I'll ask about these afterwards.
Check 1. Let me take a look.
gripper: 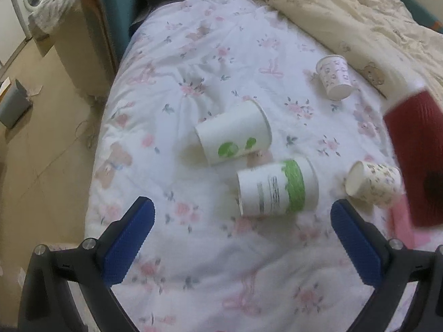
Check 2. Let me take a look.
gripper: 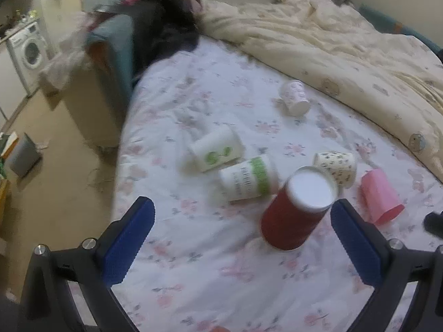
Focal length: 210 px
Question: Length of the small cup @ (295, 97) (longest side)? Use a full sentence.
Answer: The longest side of the small cup @ (295, 97) is approximately 93 millimeters.

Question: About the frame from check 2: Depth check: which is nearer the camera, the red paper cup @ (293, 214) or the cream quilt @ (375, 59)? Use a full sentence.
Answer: Weighing the red paper cup @ (293, 214) against the cream quilt @ (375, 59) for camera distance, the nearer is the red paper cup.

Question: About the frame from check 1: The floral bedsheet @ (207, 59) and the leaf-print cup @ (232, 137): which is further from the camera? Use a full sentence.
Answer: Between the floral bedsheet @ (207, 59) and the leaf-print cup @ (232, 137), the more distant from the lens is the floral bedsheet.

